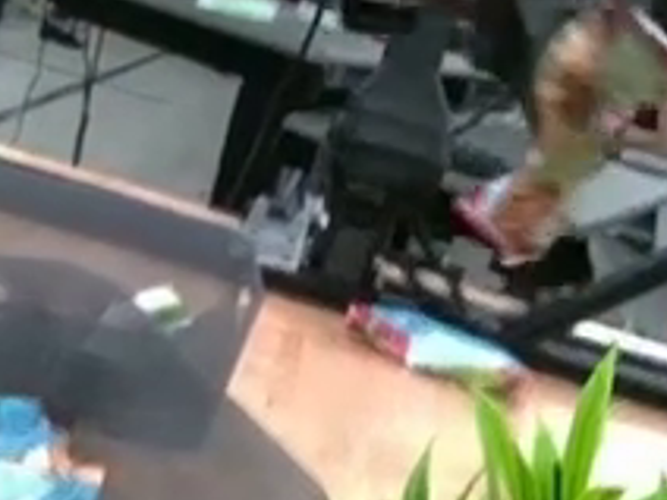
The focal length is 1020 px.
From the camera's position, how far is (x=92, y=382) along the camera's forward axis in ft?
1.49

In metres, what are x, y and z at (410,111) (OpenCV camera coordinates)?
(0.053, -0.098, 0.736)

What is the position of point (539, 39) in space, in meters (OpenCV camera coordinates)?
(0.068, -0.071, 0.353)

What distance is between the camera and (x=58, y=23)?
135.7 centimetres

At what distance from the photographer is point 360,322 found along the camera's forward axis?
729mm

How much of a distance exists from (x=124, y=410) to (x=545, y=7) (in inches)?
9.19

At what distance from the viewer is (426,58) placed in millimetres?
731

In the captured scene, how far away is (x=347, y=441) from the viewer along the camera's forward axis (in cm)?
56.4

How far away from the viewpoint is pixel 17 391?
0.45m

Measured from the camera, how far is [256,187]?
113.7 centimetres

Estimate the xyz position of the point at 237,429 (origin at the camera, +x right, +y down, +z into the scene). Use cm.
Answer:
(-3.5, 6.4, 36.2)

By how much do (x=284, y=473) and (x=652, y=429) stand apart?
47.0cm

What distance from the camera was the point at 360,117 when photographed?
735 millimetres

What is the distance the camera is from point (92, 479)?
413 mm

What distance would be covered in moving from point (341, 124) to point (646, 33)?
41.6cm
